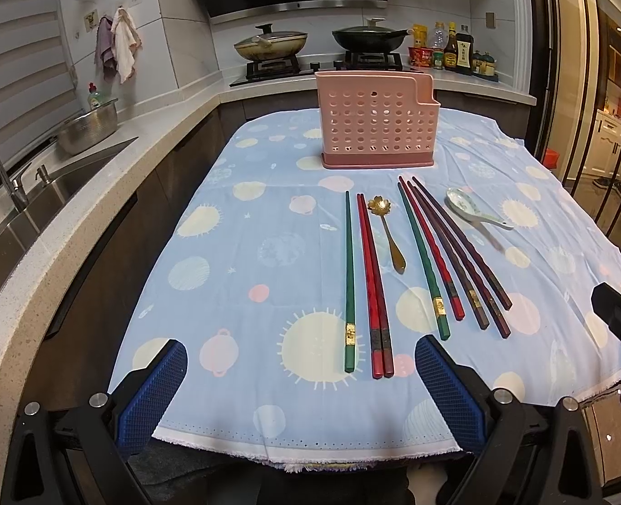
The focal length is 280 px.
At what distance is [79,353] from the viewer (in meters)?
0.25

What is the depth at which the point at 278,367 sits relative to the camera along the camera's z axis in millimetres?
199

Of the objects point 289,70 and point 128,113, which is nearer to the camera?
point 128,113

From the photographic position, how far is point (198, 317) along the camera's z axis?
0.24 metres

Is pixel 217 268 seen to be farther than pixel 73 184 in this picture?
No

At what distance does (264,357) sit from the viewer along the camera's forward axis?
8.14 inches

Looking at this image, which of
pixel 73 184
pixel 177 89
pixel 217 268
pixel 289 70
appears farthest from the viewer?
pixel 289 70

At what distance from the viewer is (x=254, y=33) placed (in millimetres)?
1104

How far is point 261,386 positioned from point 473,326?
0.18 metres

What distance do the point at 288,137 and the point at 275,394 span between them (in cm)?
49.0

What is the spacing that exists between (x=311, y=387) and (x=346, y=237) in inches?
6.52

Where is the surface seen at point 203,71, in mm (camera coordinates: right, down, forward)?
(-484, -845, 1030)

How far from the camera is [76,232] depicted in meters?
0.27

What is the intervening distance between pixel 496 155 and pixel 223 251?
0.54 metres

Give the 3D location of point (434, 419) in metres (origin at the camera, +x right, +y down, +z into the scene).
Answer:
(0.088, 0.117, 0.157)

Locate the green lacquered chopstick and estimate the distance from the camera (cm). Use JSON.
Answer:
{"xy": [349, 280], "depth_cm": 25.7}

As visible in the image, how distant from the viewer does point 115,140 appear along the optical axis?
61.7 cm

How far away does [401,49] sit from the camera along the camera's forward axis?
116.2 centimetres
